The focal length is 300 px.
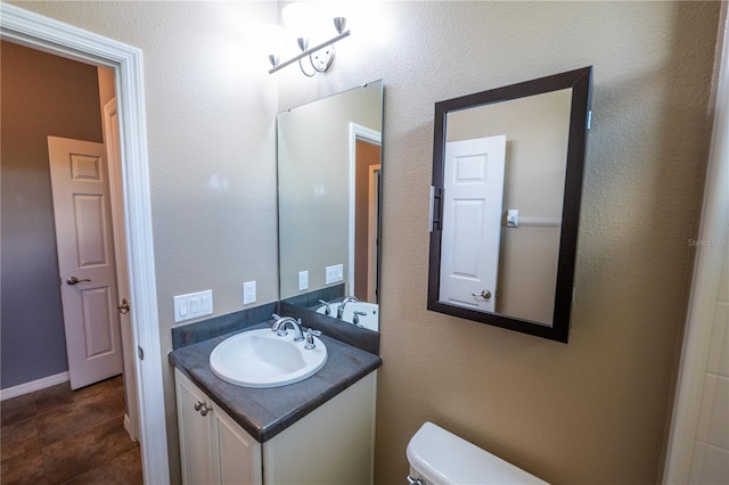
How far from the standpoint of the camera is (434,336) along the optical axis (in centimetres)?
113

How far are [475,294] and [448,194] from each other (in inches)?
13.6

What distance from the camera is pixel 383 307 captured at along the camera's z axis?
4.16 feet

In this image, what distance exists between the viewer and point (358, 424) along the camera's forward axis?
1228mm

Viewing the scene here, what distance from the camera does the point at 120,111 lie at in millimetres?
1126

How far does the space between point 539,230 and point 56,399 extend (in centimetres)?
339

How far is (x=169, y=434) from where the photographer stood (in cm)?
133

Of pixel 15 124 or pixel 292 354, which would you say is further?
pixel 15 124

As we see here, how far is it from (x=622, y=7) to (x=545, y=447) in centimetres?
125

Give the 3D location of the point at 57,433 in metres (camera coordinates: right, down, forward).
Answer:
(-1.97, 1.23, 1.91)

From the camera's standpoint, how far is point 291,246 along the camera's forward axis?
1.63 meters

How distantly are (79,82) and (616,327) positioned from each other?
3.69m

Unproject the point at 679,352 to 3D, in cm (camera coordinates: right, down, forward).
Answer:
(76, 26, 72)

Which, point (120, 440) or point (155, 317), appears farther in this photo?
point (120, 440)

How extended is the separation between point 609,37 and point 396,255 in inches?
34.9

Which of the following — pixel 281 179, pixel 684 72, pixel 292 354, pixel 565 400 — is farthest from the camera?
pixel 281 179

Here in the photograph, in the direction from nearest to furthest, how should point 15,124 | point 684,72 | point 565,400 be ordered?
point 684,72 → point 565,400 → point 15,124

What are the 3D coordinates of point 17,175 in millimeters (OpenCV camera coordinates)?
(-2507, -482, 2148)

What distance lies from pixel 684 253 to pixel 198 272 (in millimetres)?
1663

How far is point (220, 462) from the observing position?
1.08 m

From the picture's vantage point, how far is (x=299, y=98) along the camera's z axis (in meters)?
1.49

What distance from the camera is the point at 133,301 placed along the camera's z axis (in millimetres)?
1199

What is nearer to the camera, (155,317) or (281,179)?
(155,317)
